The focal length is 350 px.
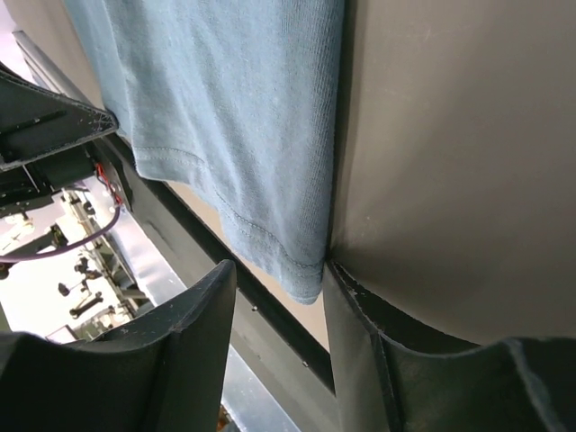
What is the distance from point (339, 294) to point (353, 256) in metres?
0.03

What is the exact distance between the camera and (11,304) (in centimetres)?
259.5

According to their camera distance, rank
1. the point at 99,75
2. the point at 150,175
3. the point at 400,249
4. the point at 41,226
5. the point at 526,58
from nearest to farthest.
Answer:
1. the point at 526,58
2. the point at 400,249
3. the point at 150,175
4. the point at 99,75
5. the point at 41,226

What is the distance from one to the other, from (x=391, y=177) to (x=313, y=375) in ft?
0.57

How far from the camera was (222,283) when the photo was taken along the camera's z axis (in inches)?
4.47

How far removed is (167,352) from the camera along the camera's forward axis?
6.2 cm

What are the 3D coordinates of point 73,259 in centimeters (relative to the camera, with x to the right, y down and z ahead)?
(-169.7, 32.1, 276.4)

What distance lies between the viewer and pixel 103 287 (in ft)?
9.07

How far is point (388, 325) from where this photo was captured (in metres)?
0.08

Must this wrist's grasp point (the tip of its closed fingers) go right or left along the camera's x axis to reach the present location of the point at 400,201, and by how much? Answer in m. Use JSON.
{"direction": "right", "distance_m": 0.036}

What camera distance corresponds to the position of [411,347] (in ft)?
0.21

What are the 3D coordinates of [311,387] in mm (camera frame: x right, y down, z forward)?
(16, 115, 240)

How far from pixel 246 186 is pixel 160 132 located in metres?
0.07

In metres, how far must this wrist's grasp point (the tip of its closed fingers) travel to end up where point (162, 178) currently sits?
0.10

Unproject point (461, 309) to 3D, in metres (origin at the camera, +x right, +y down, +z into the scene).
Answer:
(0.051, 0.026, 0.103)

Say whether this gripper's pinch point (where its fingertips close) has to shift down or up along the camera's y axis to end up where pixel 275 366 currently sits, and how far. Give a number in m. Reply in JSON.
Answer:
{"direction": "down", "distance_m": 0.099}

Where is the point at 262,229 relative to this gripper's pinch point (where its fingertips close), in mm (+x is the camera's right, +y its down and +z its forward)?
(-8, -15, 6)

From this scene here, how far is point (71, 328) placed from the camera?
2.69m

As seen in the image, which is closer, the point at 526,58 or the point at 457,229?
the point at 526,58

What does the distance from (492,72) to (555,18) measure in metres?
0.01

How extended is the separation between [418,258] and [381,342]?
0.04 metres

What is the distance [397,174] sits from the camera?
0.317 feet

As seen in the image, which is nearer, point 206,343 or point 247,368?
point 206,343

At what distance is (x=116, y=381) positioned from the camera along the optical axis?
47 mm

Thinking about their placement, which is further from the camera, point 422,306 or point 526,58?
point 422,306

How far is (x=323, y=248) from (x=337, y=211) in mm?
19

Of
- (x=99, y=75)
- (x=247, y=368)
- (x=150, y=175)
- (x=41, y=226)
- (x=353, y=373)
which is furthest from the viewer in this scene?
(x=41, y=226)
